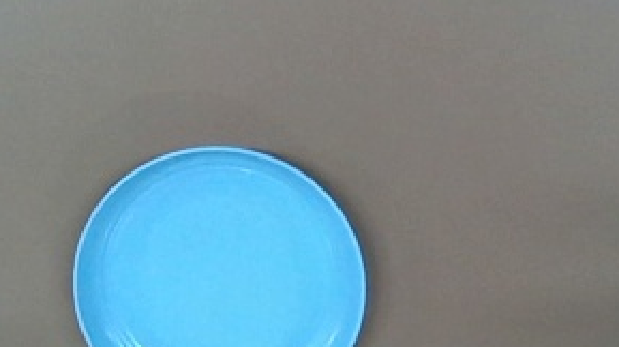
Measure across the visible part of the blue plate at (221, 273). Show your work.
Real size ≈ 20.0 cm
Opposite edges: (73, 287), (365, 287)
Size in pixels = 365 - 73 = 292 px
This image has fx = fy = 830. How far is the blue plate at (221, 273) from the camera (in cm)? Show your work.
Depth = focal length · real size / size in pixels = 830 · 20.0 / 292 = 56.8 cm
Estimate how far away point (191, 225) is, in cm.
56.9
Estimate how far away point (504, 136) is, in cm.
56.2
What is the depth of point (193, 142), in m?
0.565
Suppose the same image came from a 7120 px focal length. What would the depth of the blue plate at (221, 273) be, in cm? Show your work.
Depth = focal length · real size / size in pixels = 7120 · 20.0 / 292 = 487.7 cm
